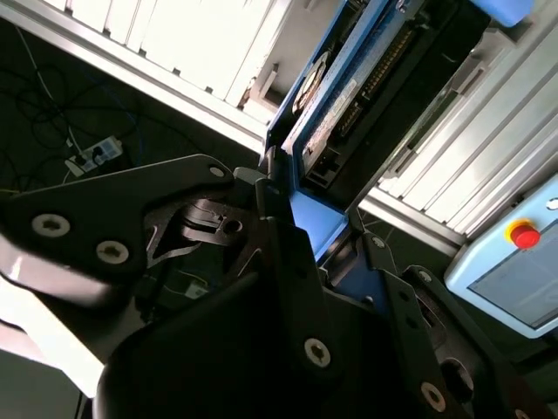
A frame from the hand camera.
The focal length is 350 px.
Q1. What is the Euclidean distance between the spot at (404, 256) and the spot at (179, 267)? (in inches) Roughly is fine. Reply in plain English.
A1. I get 41 inches.

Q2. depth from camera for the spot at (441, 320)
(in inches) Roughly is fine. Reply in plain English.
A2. Maybe 4 inches.

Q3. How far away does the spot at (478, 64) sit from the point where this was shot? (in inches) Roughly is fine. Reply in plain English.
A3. The spot at (478, 64) sits about 14 inches away.

